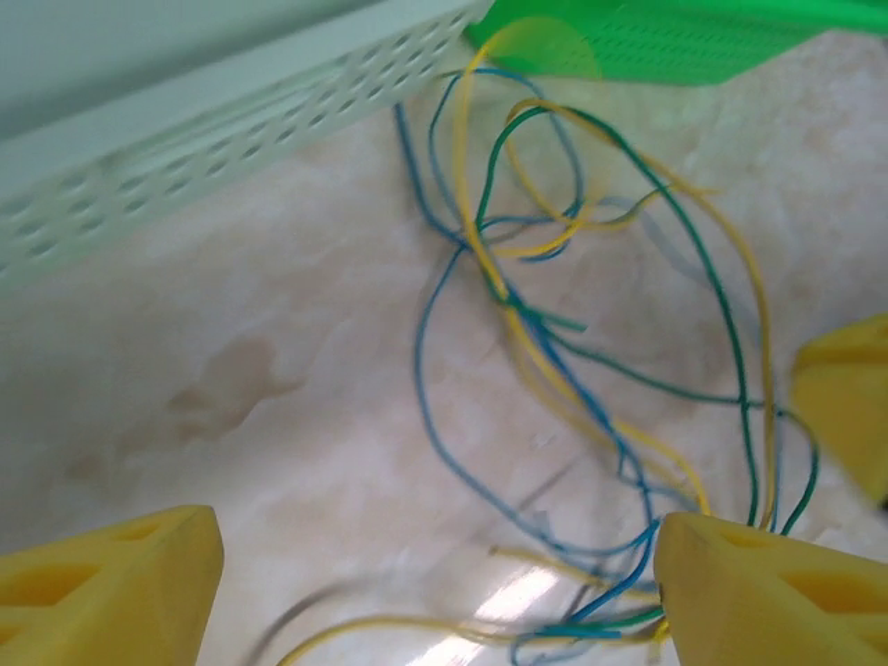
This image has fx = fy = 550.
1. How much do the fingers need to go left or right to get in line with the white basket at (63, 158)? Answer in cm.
8.1 centimetres left or so.
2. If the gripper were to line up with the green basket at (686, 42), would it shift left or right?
Pretty sure it's right.
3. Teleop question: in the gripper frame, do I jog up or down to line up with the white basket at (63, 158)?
Move up.
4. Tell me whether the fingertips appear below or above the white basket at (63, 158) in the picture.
The fingertips appear below the white basket at (63, 158) in the picture.
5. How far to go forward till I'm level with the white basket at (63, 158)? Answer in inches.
I'd say 2.0 inches.
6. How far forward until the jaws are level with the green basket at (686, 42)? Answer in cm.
Estimated 23.1 centimetres.
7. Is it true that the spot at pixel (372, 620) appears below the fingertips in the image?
Yes.
